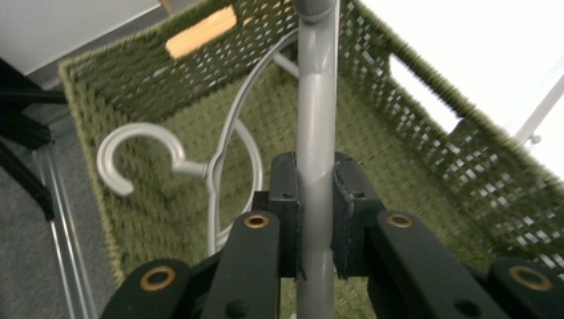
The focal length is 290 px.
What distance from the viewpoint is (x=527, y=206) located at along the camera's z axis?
187 millimetres

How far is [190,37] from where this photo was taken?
30.8 centimetres

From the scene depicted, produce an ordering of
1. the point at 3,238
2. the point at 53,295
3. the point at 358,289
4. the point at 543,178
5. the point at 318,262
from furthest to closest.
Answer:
the point at 3,238, the point at 53,295, the point at 358,289, the point at 543,178, the point at 318,262

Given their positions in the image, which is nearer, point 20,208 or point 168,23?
point 168,23

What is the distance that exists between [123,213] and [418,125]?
256mm

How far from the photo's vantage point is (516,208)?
19.7cm

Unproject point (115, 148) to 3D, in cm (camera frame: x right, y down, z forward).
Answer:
(-13.1, -0.9, 22.5)

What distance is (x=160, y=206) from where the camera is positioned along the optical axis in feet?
0.95

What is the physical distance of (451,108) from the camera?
20.4 cm

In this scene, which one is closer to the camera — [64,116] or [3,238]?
[3,238]

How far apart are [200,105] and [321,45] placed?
11.45 inches

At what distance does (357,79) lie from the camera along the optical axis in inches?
12.64

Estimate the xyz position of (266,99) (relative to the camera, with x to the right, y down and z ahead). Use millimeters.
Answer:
(-19, -73, 348)

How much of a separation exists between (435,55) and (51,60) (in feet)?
4.86

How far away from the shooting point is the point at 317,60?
0.09 metres

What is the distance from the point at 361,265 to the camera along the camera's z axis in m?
0.08

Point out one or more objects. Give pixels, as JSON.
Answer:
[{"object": "basket", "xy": [431, 105]}]

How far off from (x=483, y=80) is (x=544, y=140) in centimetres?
8.7
